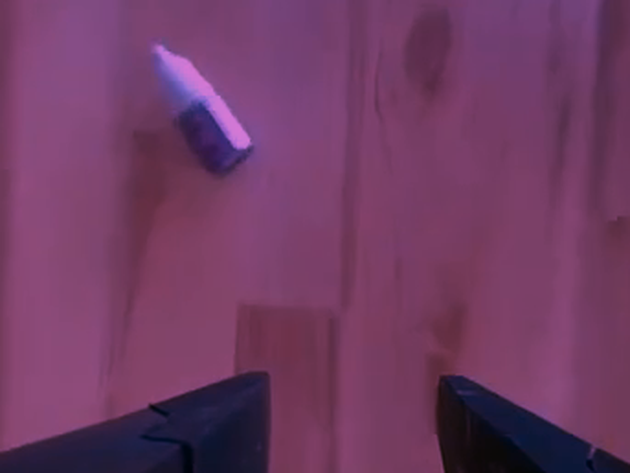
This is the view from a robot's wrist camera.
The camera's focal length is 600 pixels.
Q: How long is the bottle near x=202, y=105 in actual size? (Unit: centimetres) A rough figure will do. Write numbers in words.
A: five centimetres
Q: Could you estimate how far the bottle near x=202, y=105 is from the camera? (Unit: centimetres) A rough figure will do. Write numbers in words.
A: twenty-two centimetres
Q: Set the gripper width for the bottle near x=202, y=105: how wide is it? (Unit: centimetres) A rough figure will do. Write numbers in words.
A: two centimetres
